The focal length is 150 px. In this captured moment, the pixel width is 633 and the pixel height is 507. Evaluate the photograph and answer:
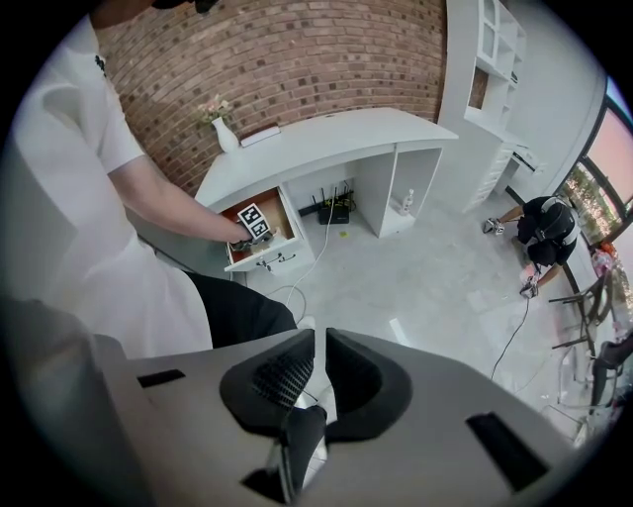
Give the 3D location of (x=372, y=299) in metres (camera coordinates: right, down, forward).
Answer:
(0.383, 0.315, 0.969)

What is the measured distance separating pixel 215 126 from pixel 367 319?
1.50 m

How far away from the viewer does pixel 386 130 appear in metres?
0.57

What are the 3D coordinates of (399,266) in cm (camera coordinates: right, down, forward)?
(61.8, 10.1, 104.1)

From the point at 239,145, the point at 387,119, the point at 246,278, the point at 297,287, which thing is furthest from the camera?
the point at 246,278

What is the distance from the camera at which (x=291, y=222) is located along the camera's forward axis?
1.967 ft

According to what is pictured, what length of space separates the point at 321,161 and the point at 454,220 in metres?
1.44

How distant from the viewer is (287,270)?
3.841 feet

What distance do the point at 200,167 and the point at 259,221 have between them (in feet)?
2.90

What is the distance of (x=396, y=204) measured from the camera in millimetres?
1202

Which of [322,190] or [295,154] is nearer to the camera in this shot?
[295,154]

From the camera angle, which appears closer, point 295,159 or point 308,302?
point 295,159

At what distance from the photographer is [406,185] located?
1.01 metres

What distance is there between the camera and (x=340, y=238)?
125.8 cm

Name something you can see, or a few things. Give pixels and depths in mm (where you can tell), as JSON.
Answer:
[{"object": "black router", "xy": [336, 213], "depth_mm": 1347}, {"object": "white desk", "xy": [326, 140], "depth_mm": 572}, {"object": "brick wall", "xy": [298, 60]}, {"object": "grey floor", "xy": [425, 288], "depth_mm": 919}, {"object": "small bottle", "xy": [407, 203], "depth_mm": 1006}, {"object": "cable", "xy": [501, 355]}]

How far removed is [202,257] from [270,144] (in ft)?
2.82

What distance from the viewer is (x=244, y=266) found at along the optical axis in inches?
24.01

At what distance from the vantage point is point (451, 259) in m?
0.97
